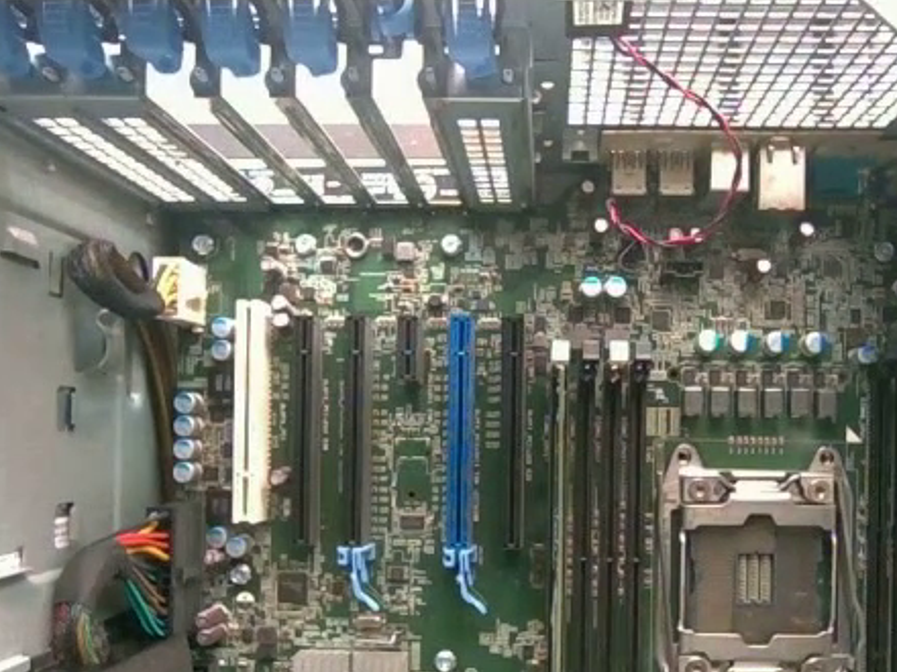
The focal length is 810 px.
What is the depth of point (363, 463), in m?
0.310
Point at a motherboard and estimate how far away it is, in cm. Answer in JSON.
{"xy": [539, 465], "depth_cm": 31.9}
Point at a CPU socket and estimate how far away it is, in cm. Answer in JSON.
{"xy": [751, 611], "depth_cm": 31.4}
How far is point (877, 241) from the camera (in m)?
0.317
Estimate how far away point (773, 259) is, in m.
0.317
